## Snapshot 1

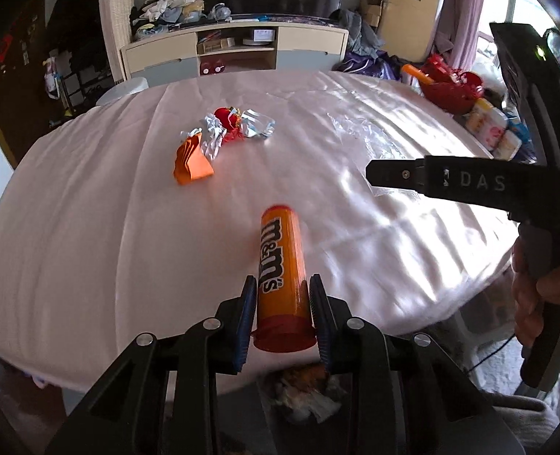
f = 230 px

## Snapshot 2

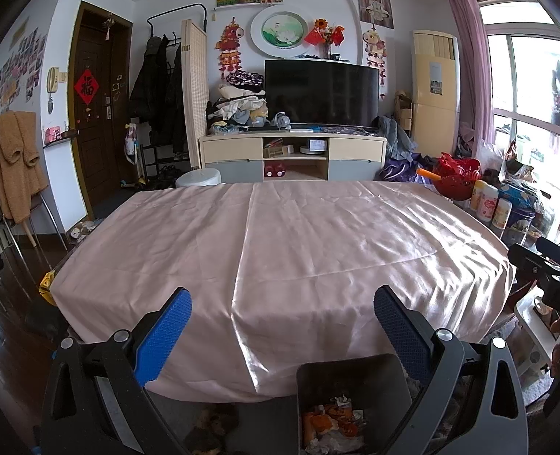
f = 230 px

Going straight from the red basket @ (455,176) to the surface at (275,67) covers 1.766 m.
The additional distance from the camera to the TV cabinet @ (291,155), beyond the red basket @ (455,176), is 1.200 m.
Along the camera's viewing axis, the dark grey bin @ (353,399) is 0.406 m out.
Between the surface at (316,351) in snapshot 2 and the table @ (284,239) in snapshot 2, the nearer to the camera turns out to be the surface at (316,351) in snapshot 2.
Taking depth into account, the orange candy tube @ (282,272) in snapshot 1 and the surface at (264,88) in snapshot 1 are 0.359 m apart.
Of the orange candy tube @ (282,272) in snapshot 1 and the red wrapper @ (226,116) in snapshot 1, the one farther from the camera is the red wrapper.
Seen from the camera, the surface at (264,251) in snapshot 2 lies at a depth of 0.379 m.
